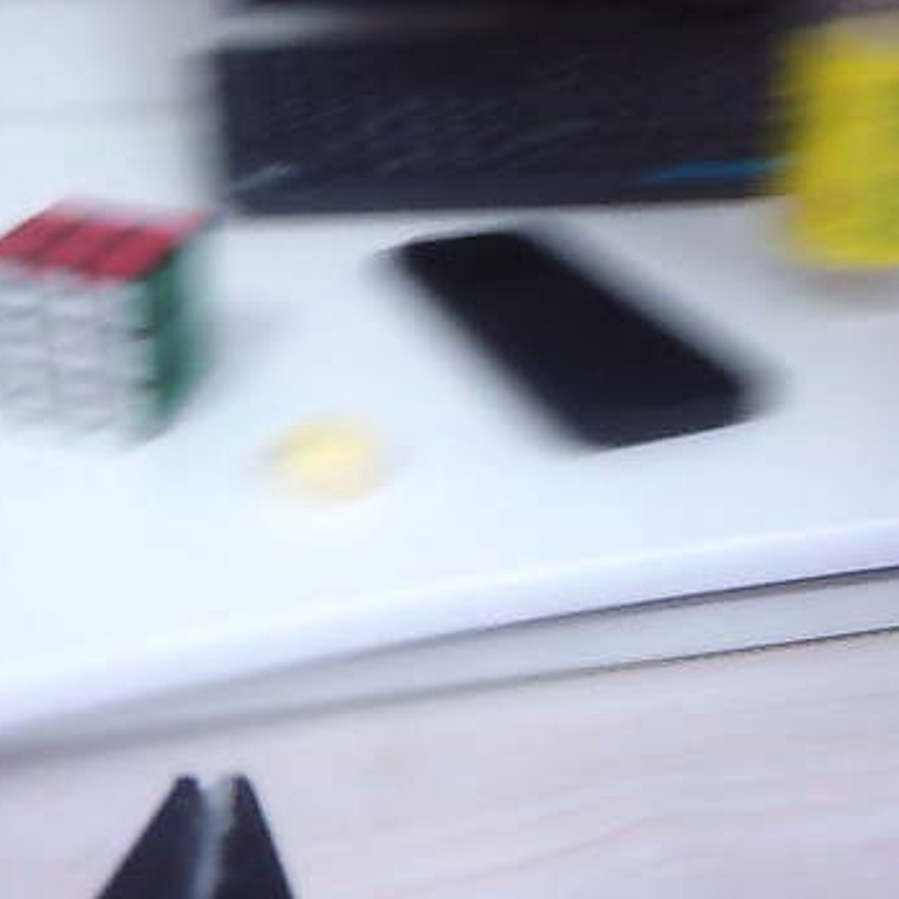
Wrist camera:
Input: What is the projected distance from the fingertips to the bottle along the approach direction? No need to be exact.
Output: 14 inches
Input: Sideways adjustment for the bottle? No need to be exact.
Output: right: 8 inches
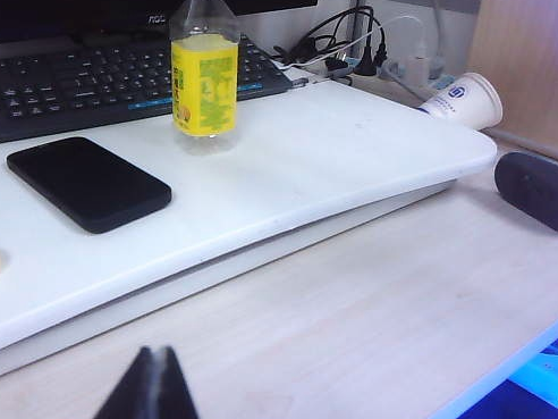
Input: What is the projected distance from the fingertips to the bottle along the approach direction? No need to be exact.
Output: 15 inches
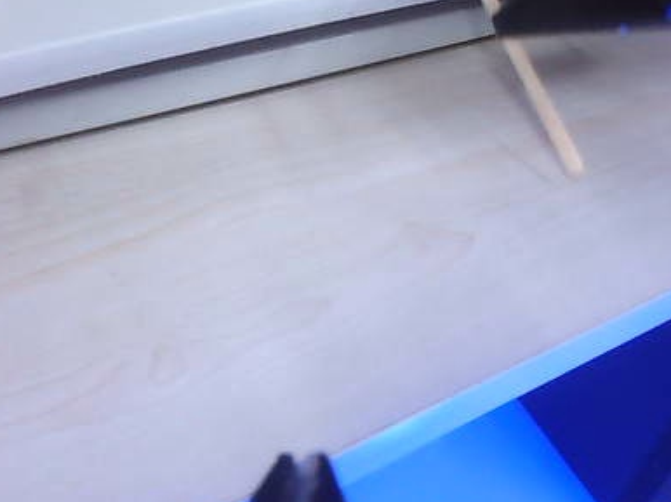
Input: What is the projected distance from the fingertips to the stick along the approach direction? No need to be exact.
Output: 10 inches
